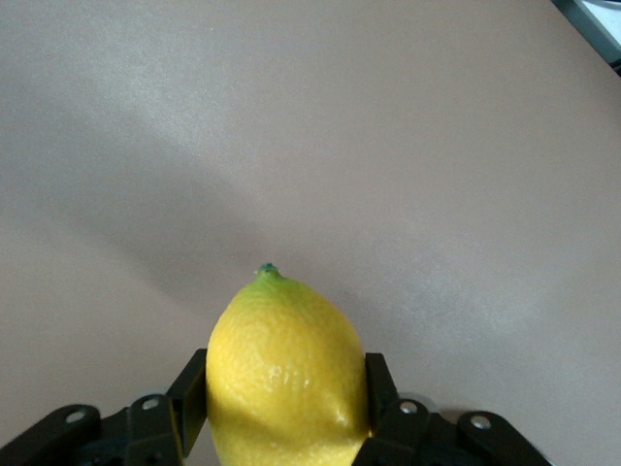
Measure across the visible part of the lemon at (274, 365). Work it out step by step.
Real span ≈ 5.7 cm
Endpoints: (206, 365), (364, 365)
Span in the image = 364 - 206 = 158 px
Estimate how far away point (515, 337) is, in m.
0.294
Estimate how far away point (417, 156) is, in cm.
26.3
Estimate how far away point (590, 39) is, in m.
0.263
